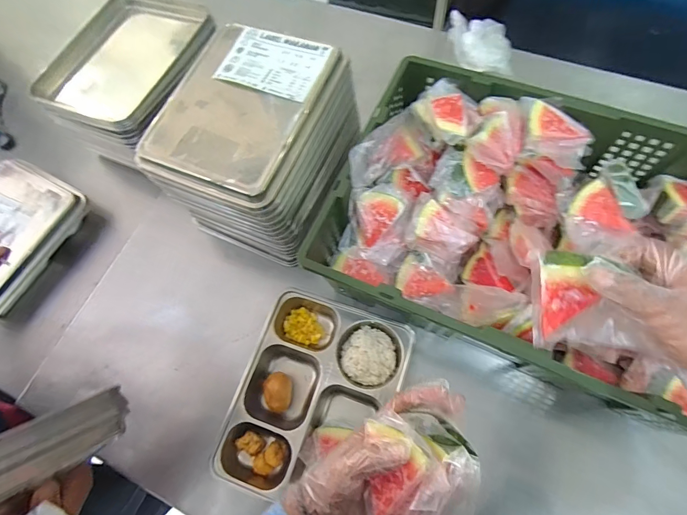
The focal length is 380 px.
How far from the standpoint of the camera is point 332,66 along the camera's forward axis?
1.767ft

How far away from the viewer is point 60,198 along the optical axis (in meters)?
0.715

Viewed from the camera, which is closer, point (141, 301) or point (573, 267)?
point (573, 267)

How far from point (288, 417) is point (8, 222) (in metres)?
0.629

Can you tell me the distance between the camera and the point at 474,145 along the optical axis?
1.705ft

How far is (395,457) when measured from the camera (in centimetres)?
31.1

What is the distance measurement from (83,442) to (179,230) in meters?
0.465

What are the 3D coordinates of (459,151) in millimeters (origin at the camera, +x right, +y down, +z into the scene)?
(165, -151, 543)

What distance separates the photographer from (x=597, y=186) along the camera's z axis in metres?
0.553

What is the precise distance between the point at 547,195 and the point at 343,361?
0.390m

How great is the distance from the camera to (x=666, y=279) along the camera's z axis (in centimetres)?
29.4

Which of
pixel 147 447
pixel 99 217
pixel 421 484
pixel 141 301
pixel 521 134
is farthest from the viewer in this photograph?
pixel 99 217

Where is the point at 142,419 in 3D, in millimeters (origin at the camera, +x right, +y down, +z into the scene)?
(-307, 249, 584)

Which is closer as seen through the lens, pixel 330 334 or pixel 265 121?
pixel 265 121

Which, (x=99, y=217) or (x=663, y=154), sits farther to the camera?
(x=99, y=217)

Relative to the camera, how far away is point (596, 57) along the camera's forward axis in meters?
1.888

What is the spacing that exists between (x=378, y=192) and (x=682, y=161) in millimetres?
424

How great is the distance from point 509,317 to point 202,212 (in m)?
0.492

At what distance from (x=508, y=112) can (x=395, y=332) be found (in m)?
0.350

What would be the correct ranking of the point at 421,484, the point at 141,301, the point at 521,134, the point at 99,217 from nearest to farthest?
1. the point at 421,484
2. the point at 521,134
3. the point at 141,301
4. the point at 99,217

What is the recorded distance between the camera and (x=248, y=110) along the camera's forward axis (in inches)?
20.91

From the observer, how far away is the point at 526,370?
54.8 cm

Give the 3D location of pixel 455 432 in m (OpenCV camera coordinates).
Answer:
(0.105, 0.163, 0.353)
